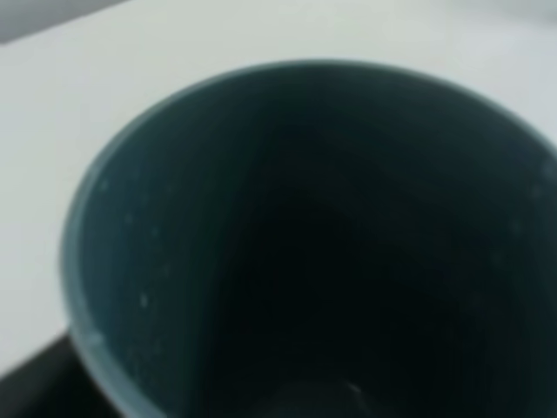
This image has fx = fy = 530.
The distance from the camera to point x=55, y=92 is 18.4 cm.
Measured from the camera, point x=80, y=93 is 18.3 cm away.
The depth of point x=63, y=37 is 20.6 cm.
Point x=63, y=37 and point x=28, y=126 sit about 5.1 cm from each other.
